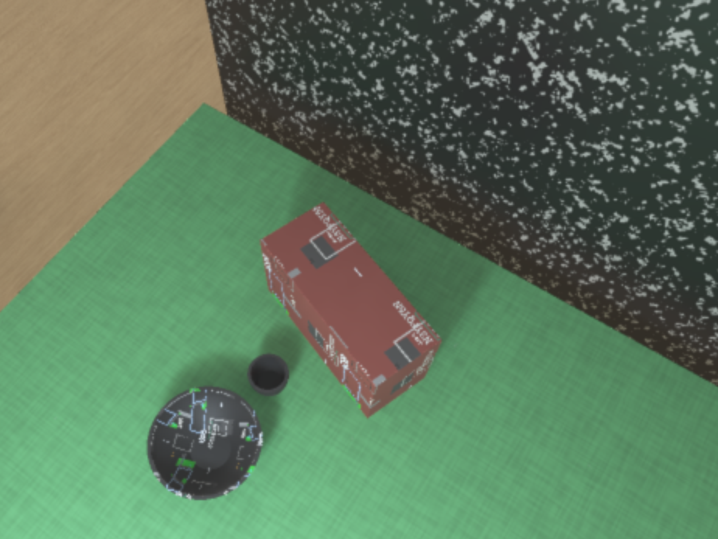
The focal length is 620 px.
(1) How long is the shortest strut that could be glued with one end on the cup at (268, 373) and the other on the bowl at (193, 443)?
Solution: 0.021 metres
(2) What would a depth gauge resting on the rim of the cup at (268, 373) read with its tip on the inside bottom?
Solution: 0.035 metres
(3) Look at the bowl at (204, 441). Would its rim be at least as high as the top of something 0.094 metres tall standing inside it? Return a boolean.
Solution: false
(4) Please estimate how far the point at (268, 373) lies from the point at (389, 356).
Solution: 0.201 metres
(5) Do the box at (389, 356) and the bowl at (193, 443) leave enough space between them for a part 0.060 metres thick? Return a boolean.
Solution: true
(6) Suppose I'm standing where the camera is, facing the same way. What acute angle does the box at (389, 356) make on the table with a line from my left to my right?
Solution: 53°
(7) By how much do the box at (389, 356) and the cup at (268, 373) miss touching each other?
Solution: 0.049 metres
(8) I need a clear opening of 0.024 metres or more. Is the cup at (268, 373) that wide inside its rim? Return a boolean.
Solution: true
